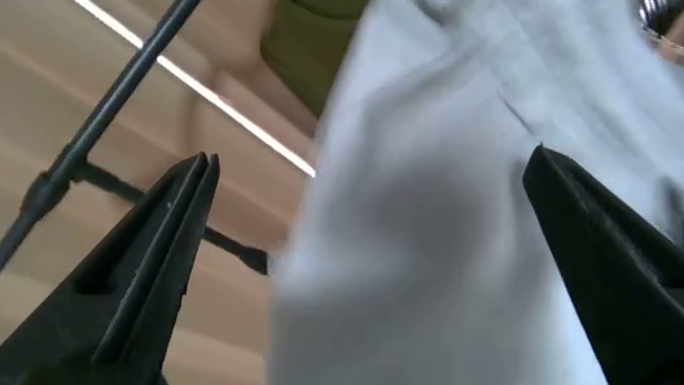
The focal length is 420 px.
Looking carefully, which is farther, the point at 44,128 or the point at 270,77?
the point at 270,77

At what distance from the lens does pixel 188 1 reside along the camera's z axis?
1.631ft

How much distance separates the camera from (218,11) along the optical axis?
0.647 m

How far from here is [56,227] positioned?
65.0 centimetres

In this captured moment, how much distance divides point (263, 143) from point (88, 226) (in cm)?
32.1

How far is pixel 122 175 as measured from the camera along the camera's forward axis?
67.3 centimetres

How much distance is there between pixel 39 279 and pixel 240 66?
464 millimetres

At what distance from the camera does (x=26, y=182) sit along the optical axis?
585 millimetres

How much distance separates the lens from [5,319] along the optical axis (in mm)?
658

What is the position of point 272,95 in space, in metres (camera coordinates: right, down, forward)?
(-0.123, -0.172, 0.733)

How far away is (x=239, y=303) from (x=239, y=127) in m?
0.393

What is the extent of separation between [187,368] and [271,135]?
1.753ft

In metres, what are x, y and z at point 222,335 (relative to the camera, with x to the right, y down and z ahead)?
(-0.251, 0.296, 0.872)

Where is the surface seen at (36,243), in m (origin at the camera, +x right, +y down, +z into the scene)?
(-0.472, 0.078, 0.636)

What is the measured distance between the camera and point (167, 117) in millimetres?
671

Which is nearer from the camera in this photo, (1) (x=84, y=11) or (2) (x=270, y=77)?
(1) (x=84, y=11)

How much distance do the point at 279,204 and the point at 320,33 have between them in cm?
36.7

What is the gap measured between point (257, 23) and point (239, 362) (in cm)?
70.8

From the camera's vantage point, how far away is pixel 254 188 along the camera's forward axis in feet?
2.688

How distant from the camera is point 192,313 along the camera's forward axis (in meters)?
0.828

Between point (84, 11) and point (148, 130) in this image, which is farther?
point (148, 130)
